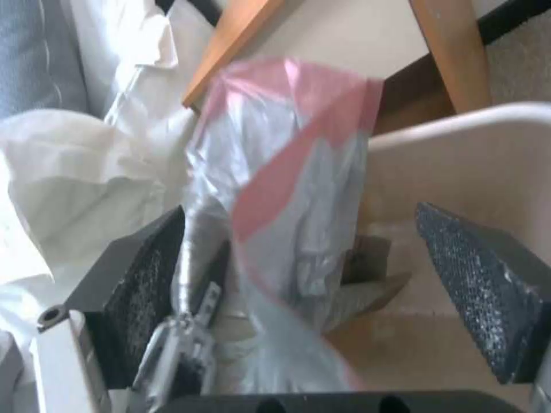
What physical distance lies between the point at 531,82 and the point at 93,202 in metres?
0.78

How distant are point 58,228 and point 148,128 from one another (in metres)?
0.23

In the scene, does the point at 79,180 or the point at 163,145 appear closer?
the point at 79,180

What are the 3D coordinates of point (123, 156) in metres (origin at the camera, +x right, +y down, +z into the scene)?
(-0.237, -0.058, 0.429)

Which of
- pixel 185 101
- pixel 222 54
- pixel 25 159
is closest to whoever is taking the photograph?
pixel 25 159

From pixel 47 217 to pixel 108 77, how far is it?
1.211ft

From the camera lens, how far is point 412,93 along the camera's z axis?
2.126 ft

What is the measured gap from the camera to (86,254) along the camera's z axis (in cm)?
40.7

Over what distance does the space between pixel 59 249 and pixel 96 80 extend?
379 mm

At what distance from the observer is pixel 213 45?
0.56m

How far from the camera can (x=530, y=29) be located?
56.5 centimetres

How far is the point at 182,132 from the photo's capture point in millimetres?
585

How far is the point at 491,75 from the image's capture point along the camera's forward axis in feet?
1.93

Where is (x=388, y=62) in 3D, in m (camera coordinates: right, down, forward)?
(0.150, -0.145, 0.370)

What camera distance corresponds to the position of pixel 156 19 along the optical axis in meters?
0.61

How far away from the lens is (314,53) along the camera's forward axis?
1.286 feet

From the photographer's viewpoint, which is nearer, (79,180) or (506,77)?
(79,180)

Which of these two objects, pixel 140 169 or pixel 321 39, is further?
pixel 140 169

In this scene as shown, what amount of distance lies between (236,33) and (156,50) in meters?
0.25

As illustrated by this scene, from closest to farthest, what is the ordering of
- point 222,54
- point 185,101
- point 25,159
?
point 25,159, point 222,54, point 185,101

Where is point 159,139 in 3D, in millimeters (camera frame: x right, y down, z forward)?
(-236, -103, 562)

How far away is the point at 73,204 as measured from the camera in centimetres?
38.2

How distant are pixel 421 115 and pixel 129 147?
58.1 cm
